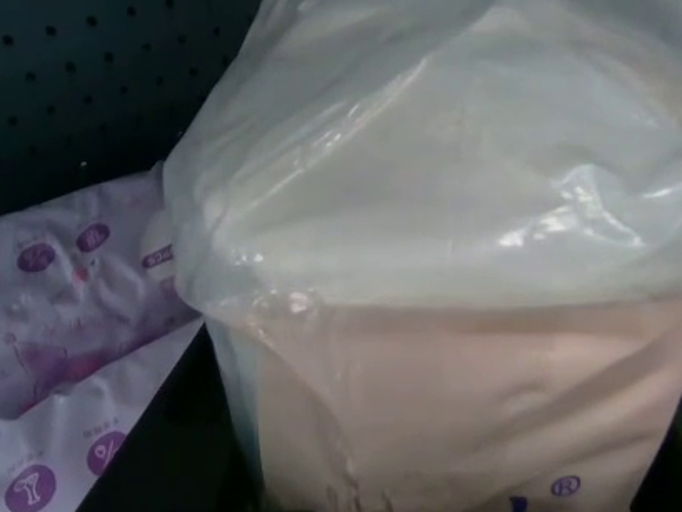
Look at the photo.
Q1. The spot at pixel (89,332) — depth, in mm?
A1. roughly 308 mm

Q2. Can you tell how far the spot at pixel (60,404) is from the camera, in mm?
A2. roughly 257 mm

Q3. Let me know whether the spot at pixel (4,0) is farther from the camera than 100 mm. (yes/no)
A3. yes

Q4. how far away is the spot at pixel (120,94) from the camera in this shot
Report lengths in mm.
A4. roughly 344 mm

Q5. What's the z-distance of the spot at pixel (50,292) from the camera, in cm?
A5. roughly 30.6 cm

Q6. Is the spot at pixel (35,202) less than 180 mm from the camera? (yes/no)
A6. no

